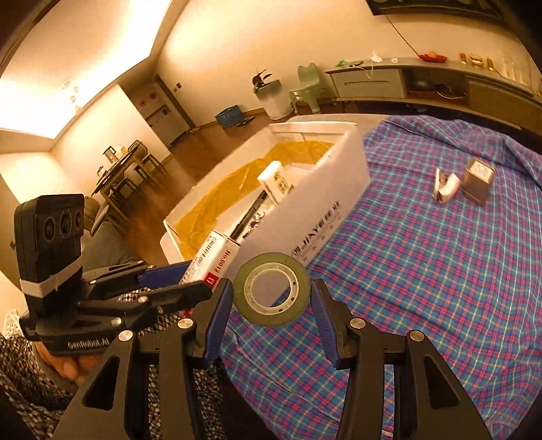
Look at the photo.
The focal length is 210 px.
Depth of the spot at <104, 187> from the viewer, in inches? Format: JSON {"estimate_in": 93.4}
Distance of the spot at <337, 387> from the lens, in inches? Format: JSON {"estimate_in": 6.7}
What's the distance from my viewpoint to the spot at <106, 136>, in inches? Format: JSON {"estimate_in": 112.4}
